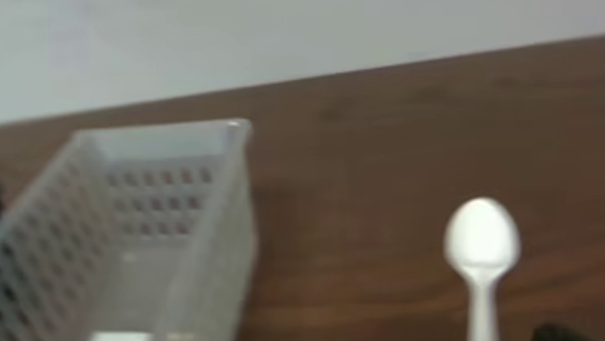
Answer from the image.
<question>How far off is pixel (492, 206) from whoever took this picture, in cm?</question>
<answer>37.6 cm</answer>
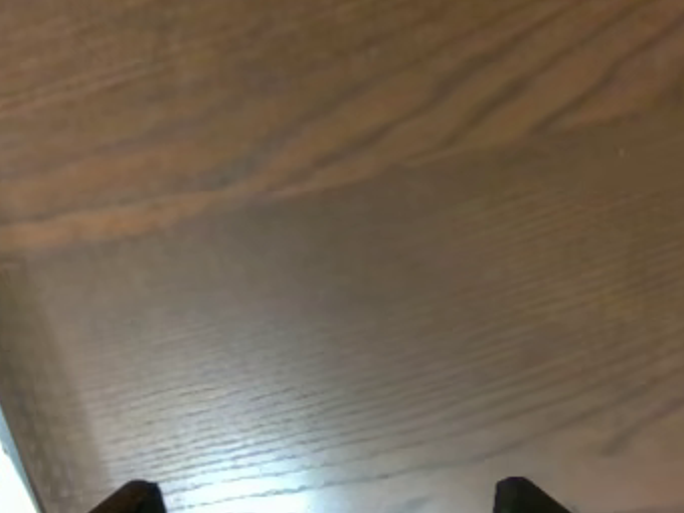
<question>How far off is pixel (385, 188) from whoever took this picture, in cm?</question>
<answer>34.7 cm</answer>
